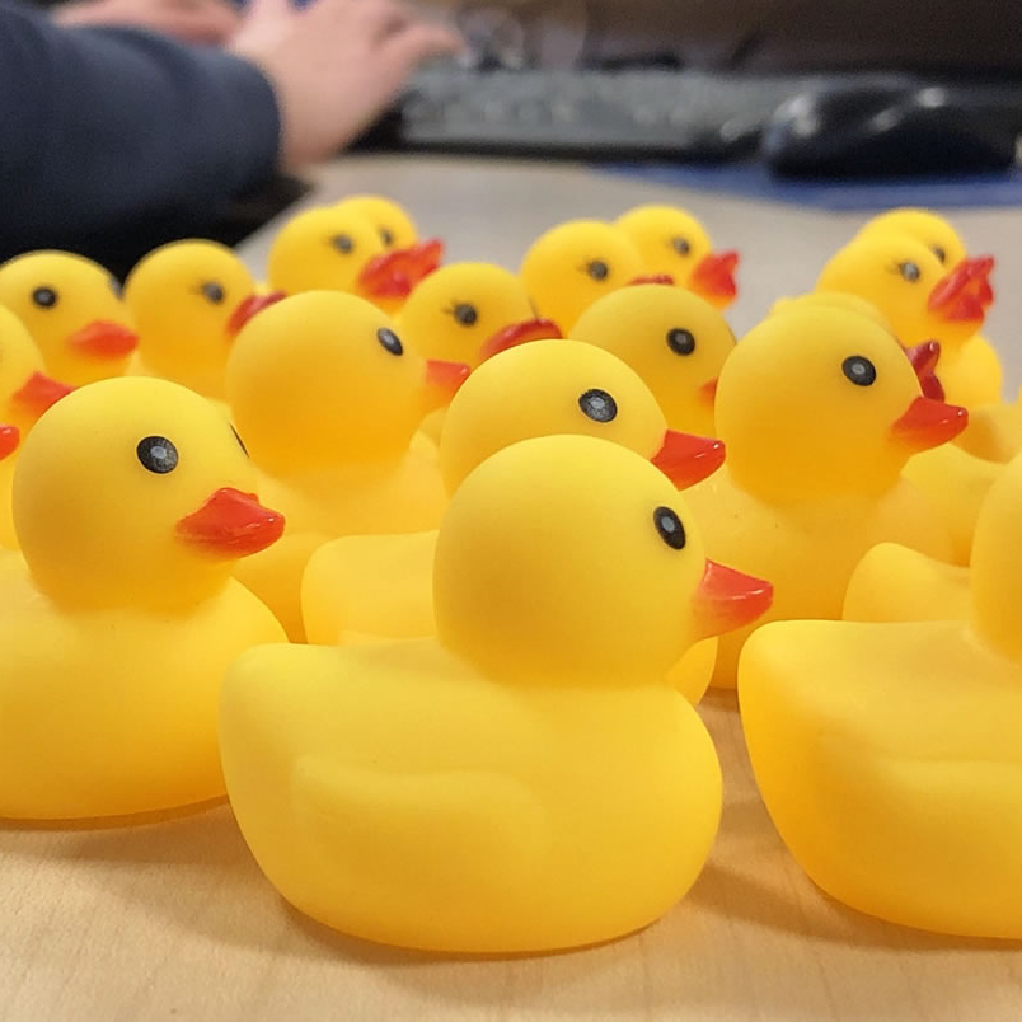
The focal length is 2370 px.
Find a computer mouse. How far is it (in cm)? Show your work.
Position in the image: (882, 132)
Edges: (763, 132), (1017, 136)
Apparent size = √((1017 − 763)² + (136 − 132)²) = 254 px
Physical size ≈ 10.6 cm
Distance from the camera = focal length × physical size ÷ apparent size = 2370 × 10.6 ÷ 254 = 98.9 cm
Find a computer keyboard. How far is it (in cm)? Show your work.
Position in the image: (592, 113)
Edges: (401, 113), (815, 79)
Apparent size = √((815 − 401)² + (113 − 79)²) = 415 px
Physical size ≈ 20.8 cm
Distance from the camera = focal length × physical size ÷ apparent size = 2370 × 20.8 ÷ 415 = 118.8 cm
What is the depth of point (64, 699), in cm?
45.4
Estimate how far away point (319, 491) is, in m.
0.55
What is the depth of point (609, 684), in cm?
41.8
